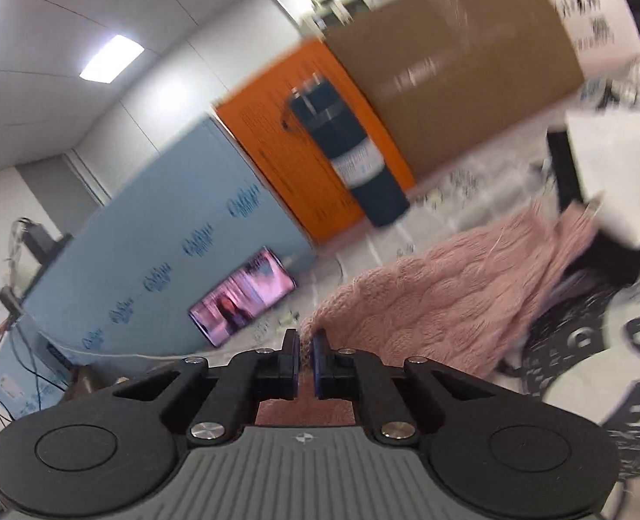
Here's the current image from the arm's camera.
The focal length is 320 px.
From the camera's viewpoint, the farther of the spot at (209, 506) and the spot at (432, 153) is the spot at (432, 153).
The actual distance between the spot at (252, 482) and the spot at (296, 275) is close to 17.4 inches.
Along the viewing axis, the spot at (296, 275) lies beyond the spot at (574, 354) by 13.2 inches.
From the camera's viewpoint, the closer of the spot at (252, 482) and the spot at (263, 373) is the spot at (252, 482).
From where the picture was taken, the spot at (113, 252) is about 16.1 inches away.
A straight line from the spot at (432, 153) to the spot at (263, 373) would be 19.1 inches long.
